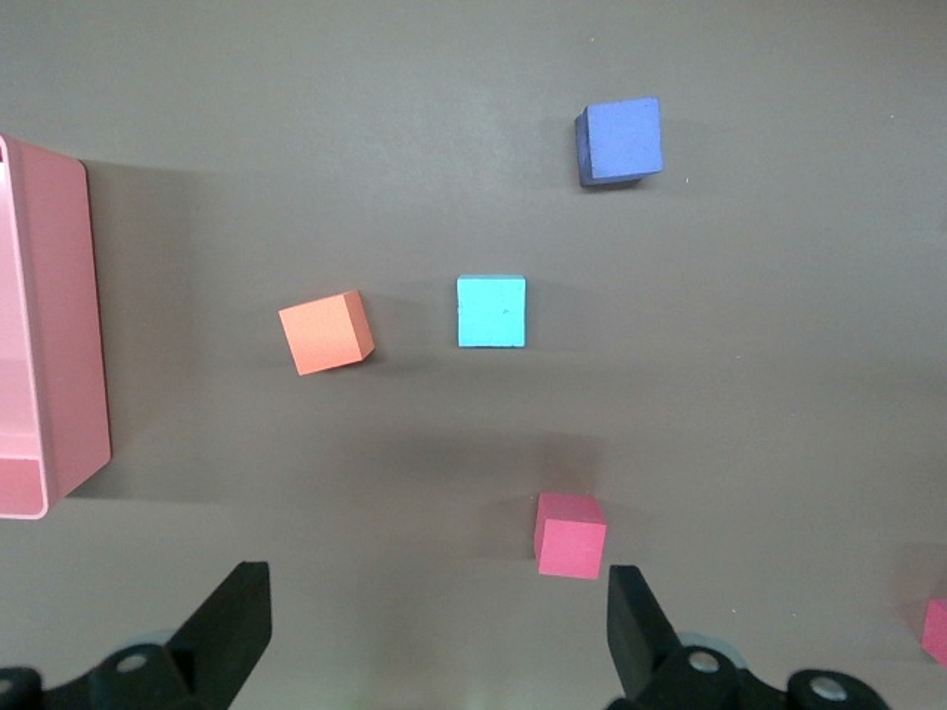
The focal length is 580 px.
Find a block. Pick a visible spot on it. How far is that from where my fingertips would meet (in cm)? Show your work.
Where the fingertips would meet: pixel (442, 578), depth ≈ 16.4 cm
Block: pixel (327, 329), depth ≈ 49.8 cm
Forward = object depth - fingertip depth = 49.8 - 16.4 = 33.4 cm
Right of the fingertips ≈ -12.0 cm
Down from the fingertips ≈ -9.0 cm
Straight-line distance = √(forward² + right² + down²) = √(33.4² + (-12.0)² + (-9.0)²) = 36.6 cm
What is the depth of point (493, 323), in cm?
49.8
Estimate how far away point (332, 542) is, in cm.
61.1
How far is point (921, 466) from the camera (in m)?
0.591
